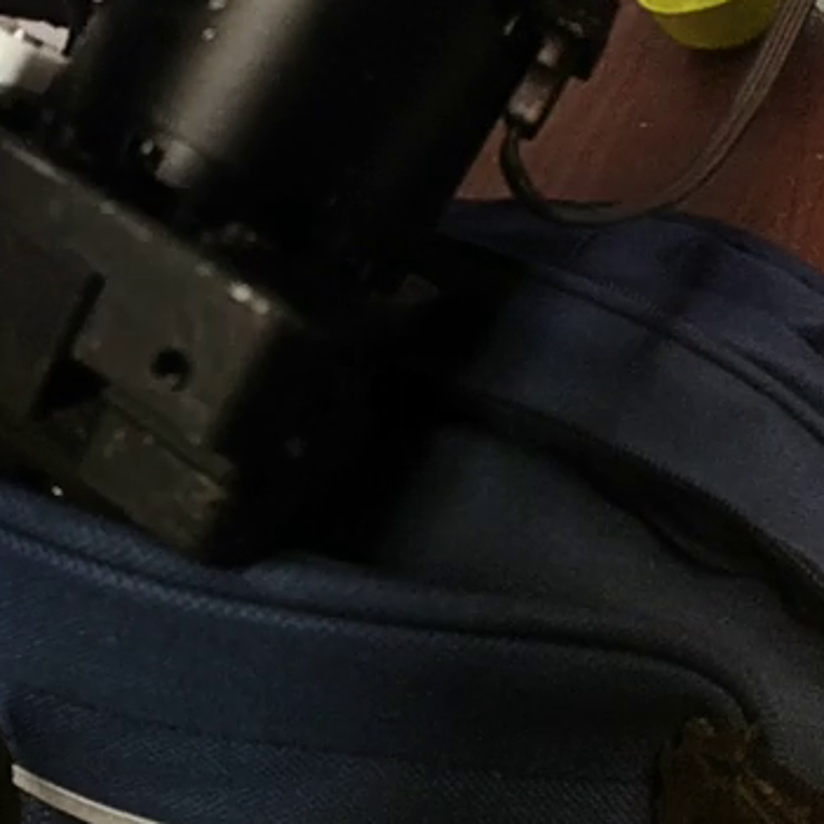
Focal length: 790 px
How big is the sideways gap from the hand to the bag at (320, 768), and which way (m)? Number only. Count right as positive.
-0.002

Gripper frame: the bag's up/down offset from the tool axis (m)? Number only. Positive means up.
0.012

